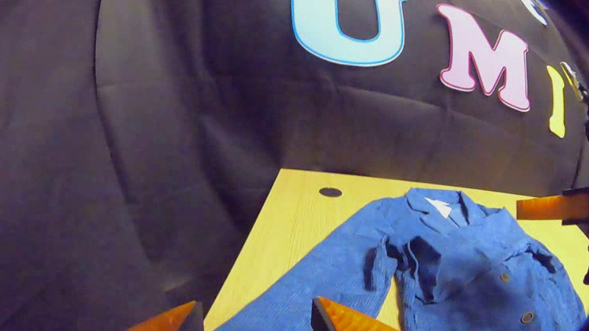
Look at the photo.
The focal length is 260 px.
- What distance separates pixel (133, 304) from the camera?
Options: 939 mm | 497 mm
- 497 mm
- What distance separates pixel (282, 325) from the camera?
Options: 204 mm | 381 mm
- 204 mm
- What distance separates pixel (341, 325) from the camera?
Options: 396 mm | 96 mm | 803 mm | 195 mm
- 96 mm
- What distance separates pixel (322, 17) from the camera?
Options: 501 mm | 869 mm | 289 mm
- 501 mm
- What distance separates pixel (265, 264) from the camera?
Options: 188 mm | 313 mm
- 313 mm
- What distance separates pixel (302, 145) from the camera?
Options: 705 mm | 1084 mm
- 705 mm
